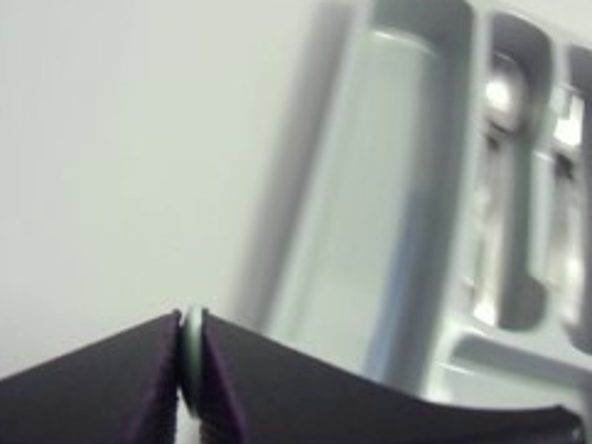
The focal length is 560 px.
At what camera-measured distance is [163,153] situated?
340mm

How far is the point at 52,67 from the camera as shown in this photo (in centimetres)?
35.4

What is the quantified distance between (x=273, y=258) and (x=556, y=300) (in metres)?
0.166

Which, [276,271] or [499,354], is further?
[276,271]

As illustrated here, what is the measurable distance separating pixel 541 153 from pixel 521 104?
1.78 inches

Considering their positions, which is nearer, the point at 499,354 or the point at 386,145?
the point at 499,354

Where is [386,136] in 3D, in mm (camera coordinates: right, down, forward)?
(62, -57, 371)

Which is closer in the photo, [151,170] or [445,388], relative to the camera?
[445,388]

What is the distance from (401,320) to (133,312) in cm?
15.1

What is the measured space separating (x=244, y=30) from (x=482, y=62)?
17.2 cm

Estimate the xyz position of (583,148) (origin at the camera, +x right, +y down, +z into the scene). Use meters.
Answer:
(0.224, -0.051, 0.389)

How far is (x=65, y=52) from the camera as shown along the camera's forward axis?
1.180 feet

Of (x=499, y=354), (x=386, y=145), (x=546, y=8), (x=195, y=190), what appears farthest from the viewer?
(x=546, y=8)

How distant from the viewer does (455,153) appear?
33.4cm

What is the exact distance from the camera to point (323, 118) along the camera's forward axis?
0.370 meters

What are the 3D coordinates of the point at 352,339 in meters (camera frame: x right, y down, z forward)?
(0.033, 0.066, 0.311)

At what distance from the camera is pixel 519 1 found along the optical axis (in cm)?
46.3

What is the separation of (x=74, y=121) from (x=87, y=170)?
3.9 centimetres

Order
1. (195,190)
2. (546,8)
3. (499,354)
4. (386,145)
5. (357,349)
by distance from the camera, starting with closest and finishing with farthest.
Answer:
(499,354), (357,349), (195,190), (386,145), (546,8)

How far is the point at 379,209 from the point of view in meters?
0.347

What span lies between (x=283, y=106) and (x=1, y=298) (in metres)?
0.218

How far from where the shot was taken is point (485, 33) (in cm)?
35.2

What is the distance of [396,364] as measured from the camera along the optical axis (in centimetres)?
30.3
